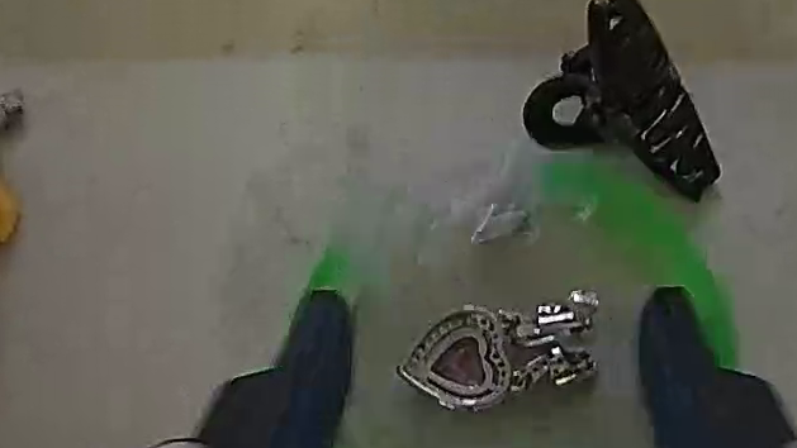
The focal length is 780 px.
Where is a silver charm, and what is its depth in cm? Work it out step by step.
Location: (480, 357)
Edge pixels: (397, 368), (571, 344)
Size in pixels = sqrt((571 - 397)^2 + (368 - 344)^2) = 176 px
Actual size ≈ 3.0 cm
Depth = focal length * actual size / size in pixels = 780 * 3.0 / 176 = 13.3 cm
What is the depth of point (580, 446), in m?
0.12
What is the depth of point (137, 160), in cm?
16.9
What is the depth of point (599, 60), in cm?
13.3
